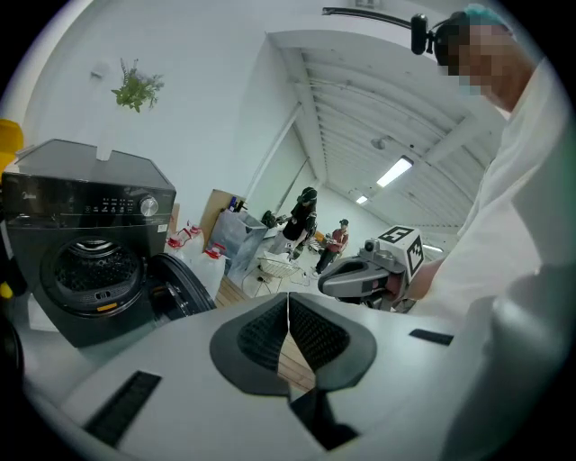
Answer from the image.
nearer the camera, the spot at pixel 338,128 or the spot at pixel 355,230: The spot at pixel 338,128.
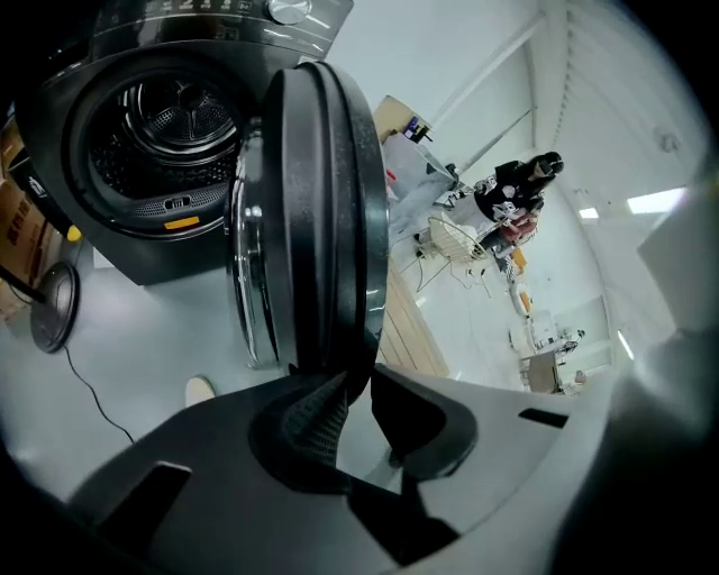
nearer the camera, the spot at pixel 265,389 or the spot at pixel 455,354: The spot at pixel 265,389.
